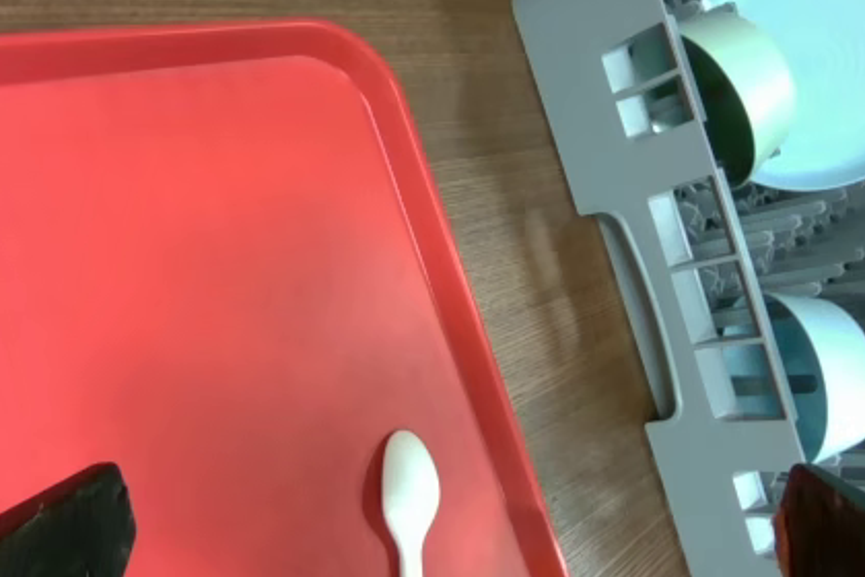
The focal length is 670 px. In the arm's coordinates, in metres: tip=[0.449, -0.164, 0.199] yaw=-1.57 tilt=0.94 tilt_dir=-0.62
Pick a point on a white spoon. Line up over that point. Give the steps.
White spoon: pixel (410, 483)
Where the gripper would land: (119, 456)
Error right in the image ≈ 0.130 m
Error up in the image ≈ -0.013 m
Image right, in the arm's axes = (cos(yaw), sin(yaw)) = (cos(-1.57), sin(-1.57)) = (0.001, -1.000)
Image up, in the arm's axes = (-sin(yaw), cos(yaw)) = (1.000, 0.001)
Move = error right × image right + error up × image up = 0.130 × (0.001, -1.000) + (-0.013) × (1.000, 0.001) = (-0.013, -0.130) m
Goal = tip + move = (0.449, -0.164) + (-0.013, -0.130) = (0.436, -0.294) m
Length of the move = √((-0.013)² + (-0.130)²) = 0.131 m
Lined up before moving (within 0.02 m)? 0.131 ≥ 0.02, so no
